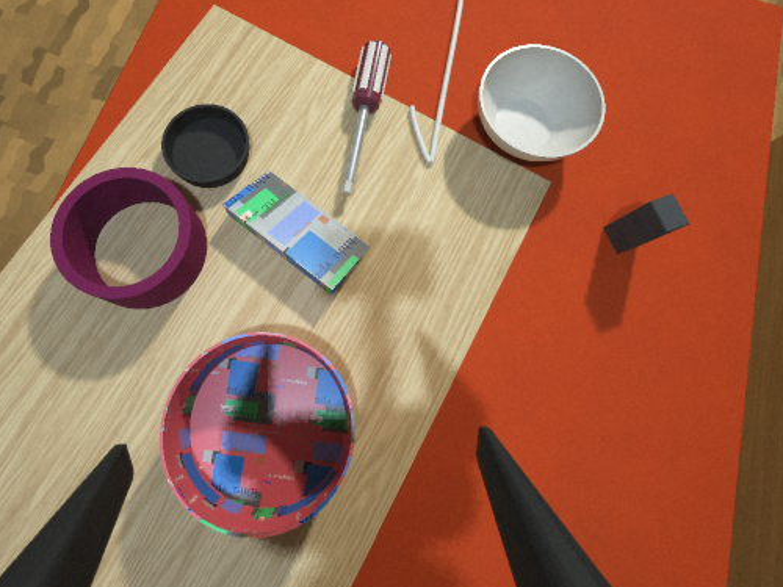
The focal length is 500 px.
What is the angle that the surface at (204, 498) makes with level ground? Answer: 88 deg.
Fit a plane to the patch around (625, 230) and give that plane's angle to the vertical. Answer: 0 deg.
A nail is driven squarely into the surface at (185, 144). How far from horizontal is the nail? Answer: 90 deg.
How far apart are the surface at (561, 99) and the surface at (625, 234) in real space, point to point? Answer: 4.8 inches.
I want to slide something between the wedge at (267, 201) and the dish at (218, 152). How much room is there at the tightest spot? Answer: 0.5 inches.
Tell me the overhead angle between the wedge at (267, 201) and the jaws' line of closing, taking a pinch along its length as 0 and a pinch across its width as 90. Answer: 40 deg.
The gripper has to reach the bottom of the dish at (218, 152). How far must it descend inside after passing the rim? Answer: 0.6 inches.
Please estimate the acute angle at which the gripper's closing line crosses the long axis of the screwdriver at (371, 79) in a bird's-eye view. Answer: 76 deg.
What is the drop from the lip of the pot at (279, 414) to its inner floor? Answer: 2.1 inches.
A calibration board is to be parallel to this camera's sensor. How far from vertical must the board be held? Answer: 78 deg.
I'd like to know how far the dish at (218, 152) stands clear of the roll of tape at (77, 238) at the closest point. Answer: 0.5 inches.
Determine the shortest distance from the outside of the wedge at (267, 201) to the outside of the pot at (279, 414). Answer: 1.7 inches.
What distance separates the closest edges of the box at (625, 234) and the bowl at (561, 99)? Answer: 2.3 inches.
